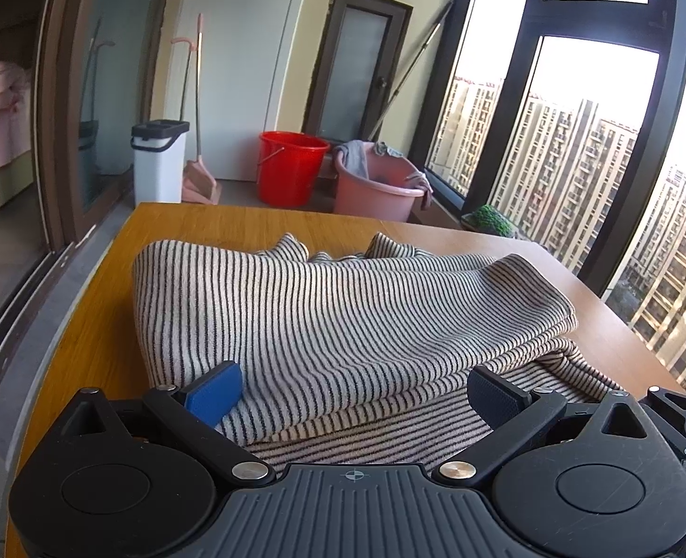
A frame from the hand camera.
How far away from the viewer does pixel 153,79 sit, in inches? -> 55.5 inches
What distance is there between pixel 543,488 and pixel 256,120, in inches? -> 76.2 inches
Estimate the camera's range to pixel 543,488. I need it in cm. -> 4.9 centimeters
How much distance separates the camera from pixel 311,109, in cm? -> 176.4 centimeters
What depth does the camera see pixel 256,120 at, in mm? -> 1700 millimeters
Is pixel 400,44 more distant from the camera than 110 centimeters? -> yes
